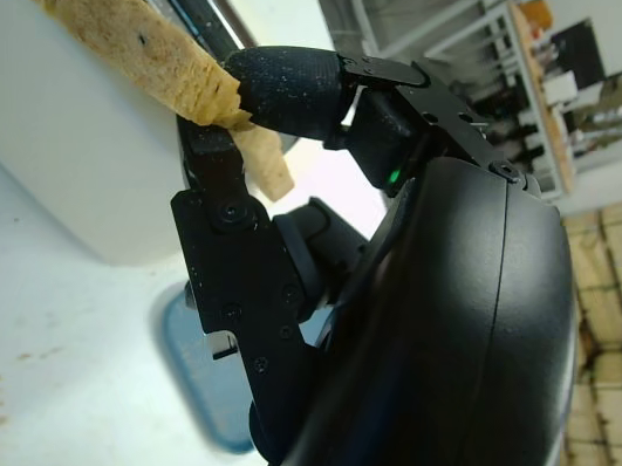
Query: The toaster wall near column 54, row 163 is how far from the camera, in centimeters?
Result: 21.3cm.
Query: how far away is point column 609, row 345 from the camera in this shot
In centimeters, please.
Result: 274.0cm.
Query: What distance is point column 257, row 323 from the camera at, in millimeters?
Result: 72mm.
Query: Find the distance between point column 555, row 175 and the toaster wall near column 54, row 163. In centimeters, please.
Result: 356.2cm.
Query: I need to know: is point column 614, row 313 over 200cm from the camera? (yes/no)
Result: Yes.
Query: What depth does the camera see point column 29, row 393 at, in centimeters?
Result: 23.8cm.
